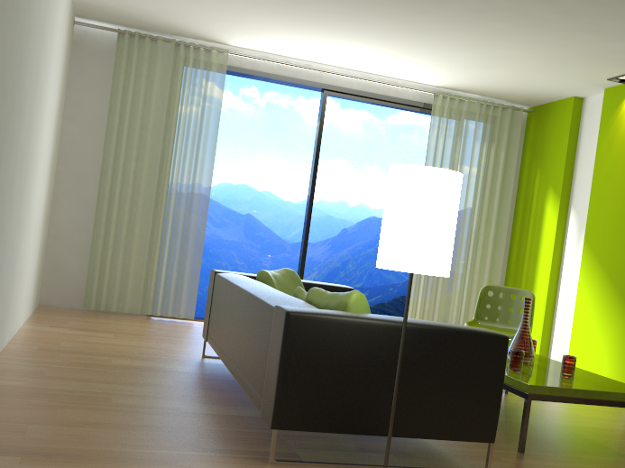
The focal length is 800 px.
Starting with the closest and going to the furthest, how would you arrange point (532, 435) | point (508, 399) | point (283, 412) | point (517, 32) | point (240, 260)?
point (283, 412) → point (532, 435) → point (508, 399) → point (517, 32) → point (240, 260)

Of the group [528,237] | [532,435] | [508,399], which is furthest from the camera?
[528,237]

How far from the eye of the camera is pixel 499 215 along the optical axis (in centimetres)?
835

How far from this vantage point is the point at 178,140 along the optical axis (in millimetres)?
7532

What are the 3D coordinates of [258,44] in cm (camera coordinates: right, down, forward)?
(-49, -174, 742)

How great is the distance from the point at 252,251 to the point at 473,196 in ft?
21.4

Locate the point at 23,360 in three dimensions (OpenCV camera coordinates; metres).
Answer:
(-1.69, 0.74, 4.73)

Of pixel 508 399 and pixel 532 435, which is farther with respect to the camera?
pixel 508 399

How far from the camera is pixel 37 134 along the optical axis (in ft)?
17.8

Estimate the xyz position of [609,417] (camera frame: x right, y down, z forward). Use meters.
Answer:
(1.99, 1.23, 5.26)

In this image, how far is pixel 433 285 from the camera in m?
8.19

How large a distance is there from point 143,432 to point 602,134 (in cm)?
526

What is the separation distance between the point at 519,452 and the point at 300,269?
4.31 metres

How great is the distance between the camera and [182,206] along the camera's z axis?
24.8 feet

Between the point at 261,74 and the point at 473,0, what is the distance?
2.97 m

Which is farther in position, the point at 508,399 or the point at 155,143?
the point at 155,143

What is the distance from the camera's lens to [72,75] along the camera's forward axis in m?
7.43

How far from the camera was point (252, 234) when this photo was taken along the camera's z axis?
557 inches

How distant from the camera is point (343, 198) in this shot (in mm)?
14328

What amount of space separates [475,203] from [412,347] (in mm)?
5210

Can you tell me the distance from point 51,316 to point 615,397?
4.60m

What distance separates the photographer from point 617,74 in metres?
6.65

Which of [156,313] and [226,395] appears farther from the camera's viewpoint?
[156,313]
